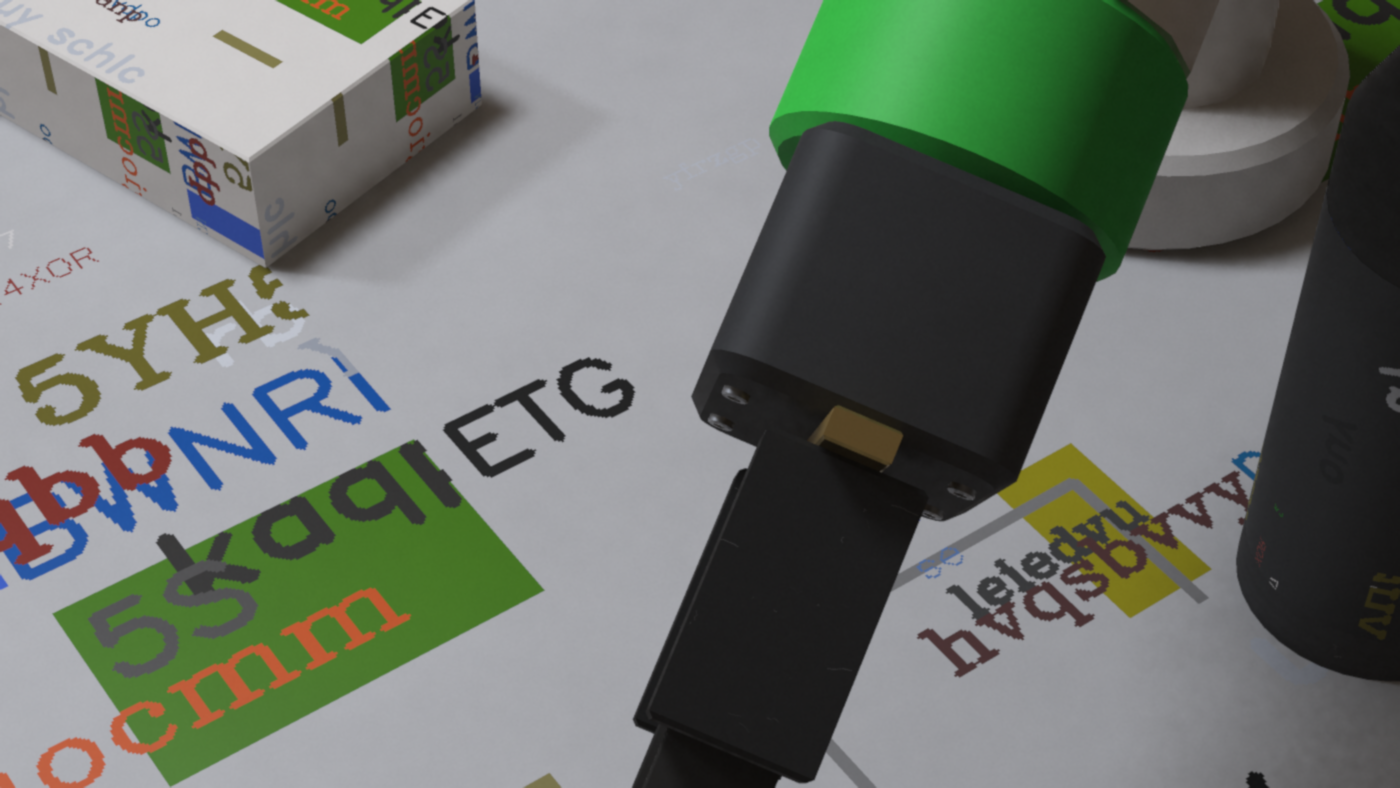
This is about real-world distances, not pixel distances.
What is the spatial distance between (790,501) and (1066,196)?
72mm

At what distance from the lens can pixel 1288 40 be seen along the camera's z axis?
0.721 meters

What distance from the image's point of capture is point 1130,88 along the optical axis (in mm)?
431

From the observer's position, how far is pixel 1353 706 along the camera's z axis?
0.595 metres

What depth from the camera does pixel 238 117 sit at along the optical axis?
0.684 m

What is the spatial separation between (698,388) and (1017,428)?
0.222 ft

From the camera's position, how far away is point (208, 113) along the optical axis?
68.5 cm

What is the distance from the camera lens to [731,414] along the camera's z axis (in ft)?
1.488

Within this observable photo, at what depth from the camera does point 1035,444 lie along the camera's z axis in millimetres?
655

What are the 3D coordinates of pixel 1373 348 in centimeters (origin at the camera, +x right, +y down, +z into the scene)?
(14.5, -1.0, 53.4)

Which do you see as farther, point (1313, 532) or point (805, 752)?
point (1313, 532)

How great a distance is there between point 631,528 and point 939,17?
236mm

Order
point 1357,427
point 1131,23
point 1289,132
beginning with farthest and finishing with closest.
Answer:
1. point 1289,132
2. point 1357,427
3. point 1131,23

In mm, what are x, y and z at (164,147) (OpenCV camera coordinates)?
(-150, -69, 695)

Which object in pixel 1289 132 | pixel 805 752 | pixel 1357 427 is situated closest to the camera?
pixel 805 752

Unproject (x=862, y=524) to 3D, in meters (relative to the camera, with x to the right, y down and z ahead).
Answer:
(0.027, 0.022, 0.409)

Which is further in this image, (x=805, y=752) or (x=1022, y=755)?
(x=1022, y=755)

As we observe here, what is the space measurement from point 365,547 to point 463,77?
173mm

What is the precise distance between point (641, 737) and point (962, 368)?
20.1cm

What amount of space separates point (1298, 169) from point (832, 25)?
297 mm

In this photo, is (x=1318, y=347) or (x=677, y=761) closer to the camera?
(x=677, y=761)

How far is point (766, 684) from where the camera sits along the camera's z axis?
15.90 inches

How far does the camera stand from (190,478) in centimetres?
64.3
